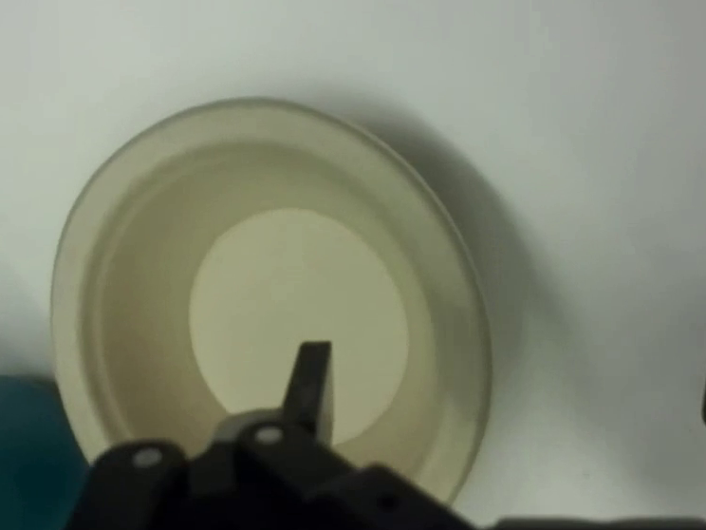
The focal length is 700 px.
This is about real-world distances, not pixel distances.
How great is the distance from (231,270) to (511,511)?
131 mm

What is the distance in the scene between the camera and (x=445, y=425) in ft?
0.649

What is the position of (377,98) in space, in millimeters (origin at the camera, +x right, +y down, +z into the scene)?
(8, -56, 234)

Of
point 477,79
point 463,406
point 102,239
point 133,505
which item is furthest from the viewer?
point 102,239

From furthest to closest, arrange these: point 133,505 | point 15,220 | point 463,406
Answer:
point 15,220
point 463,406
point 133,505

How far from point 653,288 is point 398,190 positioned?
84 millimetres

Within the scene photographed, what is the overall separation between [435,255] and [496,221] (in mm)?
40

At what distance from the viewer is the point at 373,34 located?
0.763ft

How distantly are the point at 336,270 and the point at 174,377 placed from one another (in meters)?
0.078

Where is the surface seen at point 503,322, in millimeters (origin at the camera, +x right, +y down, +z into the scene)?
(49, 19, 226)

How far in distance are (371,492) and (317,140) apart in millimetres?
131

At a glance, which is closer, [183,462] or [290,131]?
[183,462]

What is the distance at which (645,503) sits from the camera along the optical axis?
0.216m

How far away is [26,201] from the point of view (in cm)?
29.7

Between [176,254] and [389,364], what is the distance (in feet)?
0.291

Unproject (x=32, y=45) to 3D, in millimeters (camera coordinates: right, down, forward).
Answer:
(-128, -88, 286)

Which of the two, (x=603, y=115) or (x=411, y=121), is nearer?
(x=603, y=115)

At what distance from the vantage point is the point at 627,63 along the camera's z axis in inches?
8.05

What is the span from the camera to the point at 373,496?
9.2 cm

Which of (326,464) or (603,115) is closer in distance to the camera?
(326,464)

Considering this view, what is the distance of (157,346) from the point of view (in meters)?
0.266

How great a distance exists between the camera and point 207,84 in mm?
258

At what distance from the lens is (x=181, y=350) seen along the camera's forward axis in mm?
269
